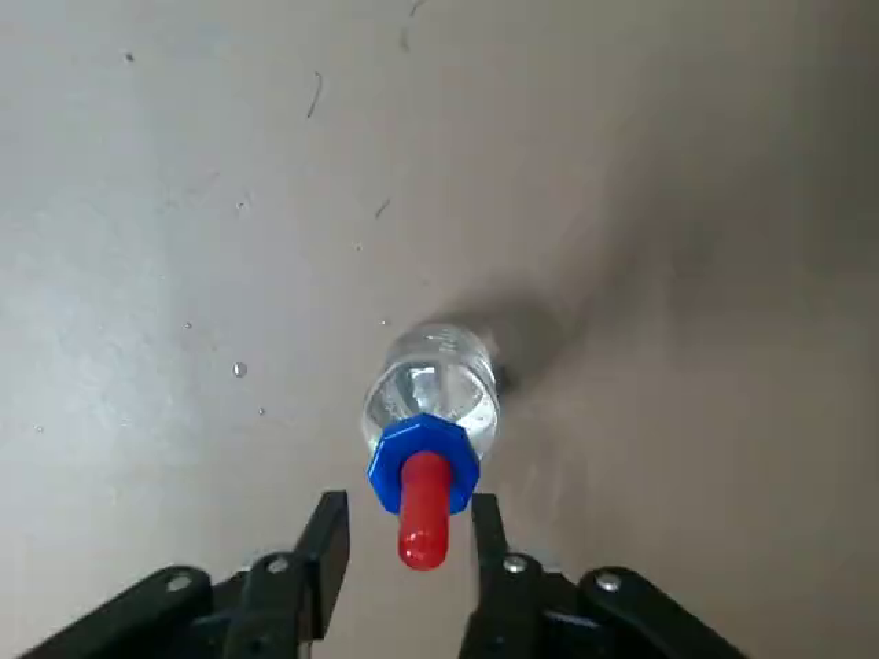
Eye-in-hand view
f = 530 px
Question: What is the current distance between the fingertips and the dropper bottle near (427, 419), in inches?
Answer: 1.3 in.

